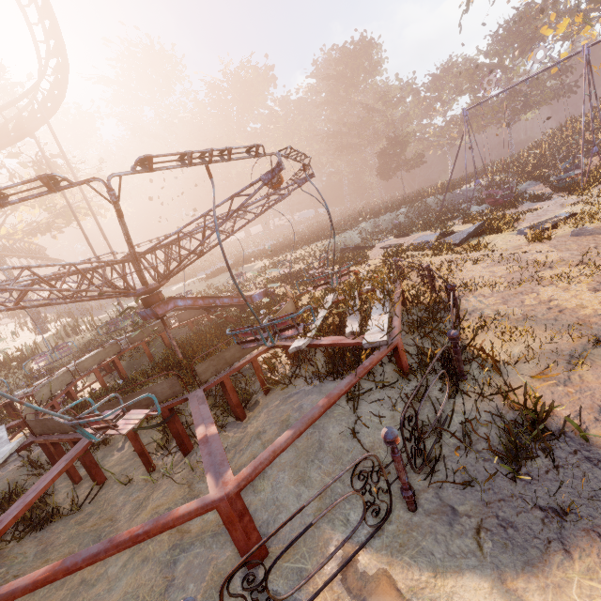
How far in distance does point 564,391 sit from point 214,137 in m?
65.5

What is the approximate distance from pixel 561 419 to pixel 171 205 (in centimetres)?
7565

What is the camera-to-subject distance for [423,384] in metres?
4.47

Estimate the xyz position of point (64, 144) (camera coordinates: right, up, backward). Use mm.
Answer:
(-37529, 24845, -47750)

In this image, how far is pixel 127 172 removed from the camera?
130 inches

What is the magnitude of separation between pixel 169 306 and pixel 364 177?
215 feet

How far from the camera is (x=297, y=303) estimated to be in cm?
796

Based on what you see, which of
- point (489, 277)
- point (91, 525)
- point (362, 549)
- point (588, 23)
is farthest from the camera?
point (588, 23)

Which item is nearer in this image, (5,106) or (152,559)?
(152,559)

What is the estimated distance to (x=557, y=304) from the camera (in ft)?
17.3

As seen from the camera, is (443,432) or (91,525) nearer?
(443,432)

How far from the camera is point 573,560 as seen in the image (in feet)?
7.29

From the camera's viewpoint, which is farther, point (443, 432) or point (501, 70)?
point (501, 70)

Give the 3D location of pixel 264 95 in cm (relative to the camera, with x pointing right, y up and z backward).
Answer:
(-825, 4682, -6856)

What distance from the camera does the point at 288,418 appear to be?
193 inches

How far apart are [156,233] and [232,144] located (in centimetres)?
2414

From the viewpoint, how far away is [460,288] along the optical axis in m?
7.30

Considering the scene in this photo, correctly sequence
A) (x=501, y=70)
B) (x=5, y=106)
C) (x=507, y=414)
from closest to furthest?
1. (x=507, y=414)
2. (x=5, y=106)
3. (x=501, y=70)

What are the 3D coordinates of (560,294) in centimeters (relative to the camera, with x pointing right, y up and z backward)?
(475, 11, -550)

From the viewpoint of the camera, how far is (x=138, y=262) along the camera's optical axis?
17.5ft

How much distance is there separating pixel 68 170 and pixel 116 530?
26505 mm

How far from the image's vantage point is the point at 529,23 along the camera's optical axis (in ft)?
122

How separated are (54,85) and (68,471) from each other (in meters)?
20.0
